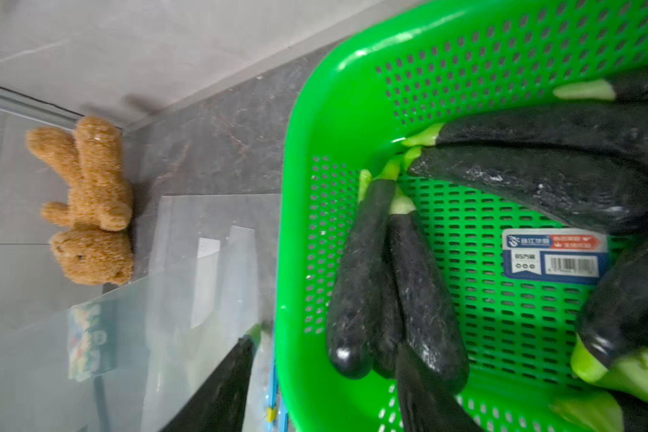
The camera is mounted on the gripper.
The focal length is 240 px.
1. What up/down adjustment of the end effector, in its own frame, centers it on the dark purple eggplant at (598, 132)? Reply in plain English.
Estimate: 6.6 cm up.
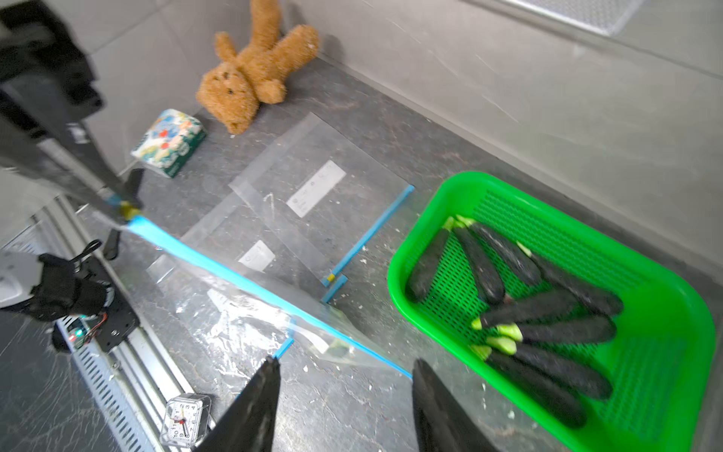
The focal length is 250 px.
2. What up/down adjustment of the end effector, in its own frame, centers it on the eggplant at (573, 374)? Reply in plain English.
Estimate: 24.8 cm down.
